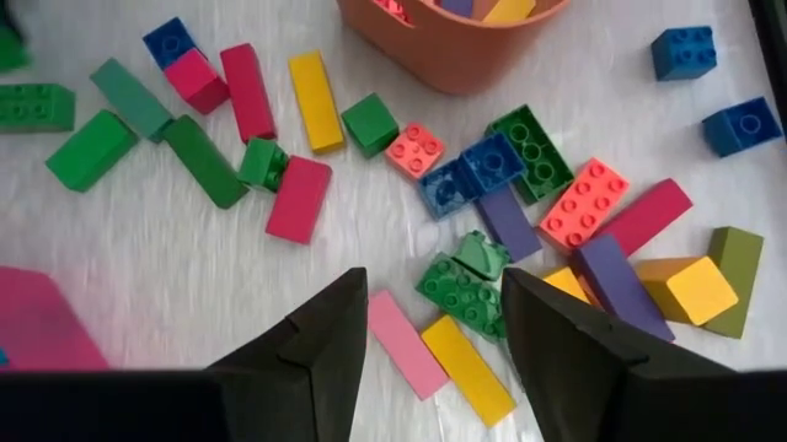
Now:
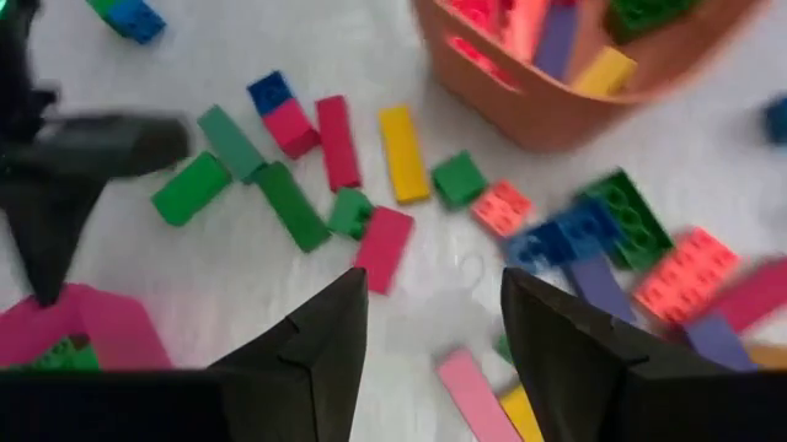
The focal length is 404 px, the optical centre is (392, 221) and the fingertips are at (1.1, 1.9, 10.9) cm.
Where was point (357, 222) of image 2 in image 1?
[271, 172]
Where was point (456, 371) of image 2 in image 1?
[378, 312]
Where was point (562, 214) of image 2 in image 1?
[471, 152]
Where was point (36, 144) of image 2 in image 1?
out of view
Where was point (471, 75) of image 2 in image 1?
[379, 19]
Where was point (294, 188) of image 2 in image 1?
[206, 144]
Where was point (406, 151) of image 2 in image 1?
[319, 98]
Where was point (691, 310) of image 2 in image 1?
[589, 235]
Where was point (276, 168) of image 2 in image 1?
[184, 124]
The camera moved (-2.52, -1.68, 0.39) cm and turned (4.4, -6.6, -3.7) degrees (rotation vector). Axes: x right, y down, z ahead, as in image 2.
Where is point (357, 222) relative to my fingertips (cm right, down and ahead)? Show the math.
Same point in image 1: (271, 172)
Lens distortion: small
Corrected for the turn = (271, 172) rotated by (-4.4, 6.6, 3.7) degrees = (323, 198)
Disparity in x = 323 - 357 = -34 px
Pixels from centre = 323 - 392 = -69 px
Depth = (focal length * move right - pixels from centre * move ahead) / disparity = (404 * (-2.52) - (-69) * 0.39) / (-34) = (-1018.08 - (-26.91)) / (-34) = -991.17 / (-34) = 29.2 cm
Right of the camera = (x - centre x) * depth / focal length = (357 - 392) * 29.2 / 404 = -2.5 cm
Down from the camera = (y - centre y) * depth / focal length = (222 - 221) * 29.2 / 404 = 0.1 cm
Offset = (right, down, depth) - fingertips = (-2.5, 0.1, 29.2) - (1.1, 1.9, 10.9) = (-3.6, -1.8, 18.3) cm
Between the fingers? no
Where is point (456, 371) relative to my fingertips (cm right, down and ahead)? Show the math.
Same point in image 1: (378, 312)
Lens distortion: small
Corrected for the turn = (378, 312) rotated by (-4.4, 6.6, 3.7) degrees = (418, 346)
Disparity in x = 418 - 456 = -38 px
Pixels from centre = 418 - 392 = 26 px
Depth = (focal length * move right - pixels from centre * move ahead) / disparity = (404 * (-2.52) - 26 * 0.39) / (-38) = (-1018.08 - 10.14) / (-38) = -1028.22 / (-38) = 27.1 cm
Right of the camera = (x - centre x) * depth / focal length = (456 - 392) * 27.1 / 404 = 4.3 cm
Down from the camera = (y - centre y) * depth / focal length = (371 - 221) * 27.1 / 404 = 10.1 cm
Offset = (right, down, depth) - fingertips = (4.3, 10.1, 27.1) - (1.1, 1.9, 10.9) = (3.2, 8.2, 16.2) cm
Between the fingers? no
